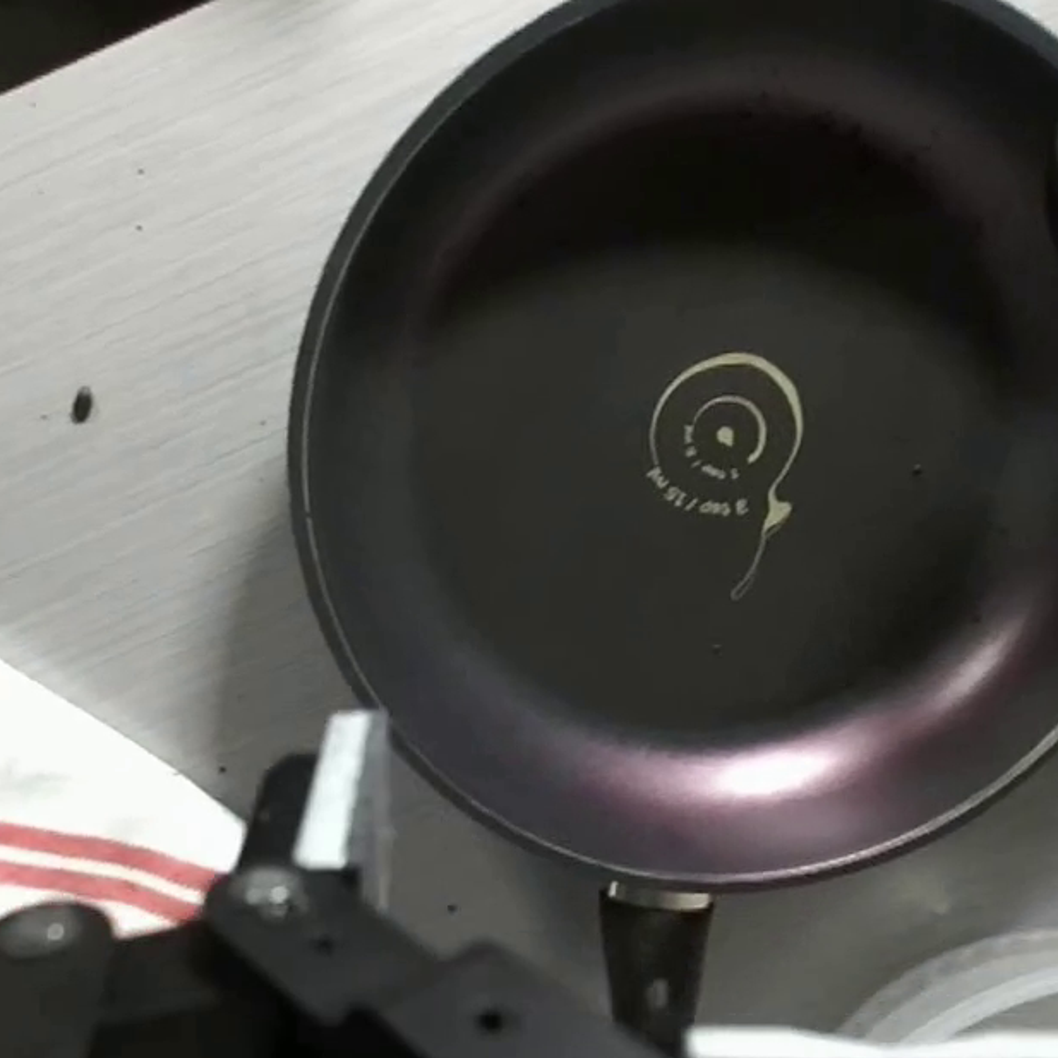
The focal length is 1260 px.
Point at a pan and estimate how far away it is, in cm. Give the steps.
Location: (751, 456)
Opposite edges: (477, 64), (1022, 772)
Size in the image = sqrt((1022 - 477)^2 + (772 - 64)^2) = 893 px
Actual size: about 30.3 cm
Depth = focal length * actual size / size in the image = 1260 * 30.3 / 893 = 42.8 cm
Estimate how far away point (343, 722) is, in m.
0.155
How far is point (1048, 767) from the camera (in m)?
0.516
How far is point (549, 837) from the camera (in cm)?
44.8
